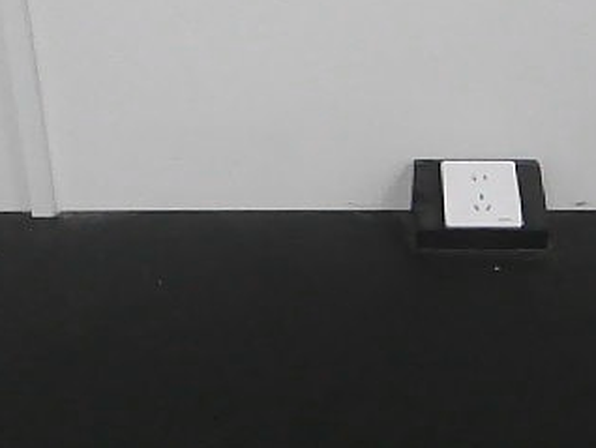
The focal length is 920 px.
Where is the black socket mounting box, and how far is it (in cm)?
(456, 203), 102.5 cm
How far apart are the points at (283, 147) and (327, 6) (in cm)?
17.4
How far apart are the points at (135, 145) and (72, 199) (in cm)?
10.8
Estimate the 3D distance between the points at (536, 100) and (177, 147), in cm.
41.6
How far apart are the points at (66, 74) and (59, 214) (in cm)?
17.3
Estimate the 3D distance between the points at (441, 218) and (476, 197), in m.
0.048
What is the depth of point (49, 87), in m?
1.037
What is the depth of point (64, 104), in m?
1.043
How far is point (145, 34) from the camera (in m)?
1.009
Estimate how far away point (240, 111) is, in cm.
105.2
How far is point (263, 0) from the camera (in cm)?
99.9
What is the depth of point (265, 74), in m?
1.034
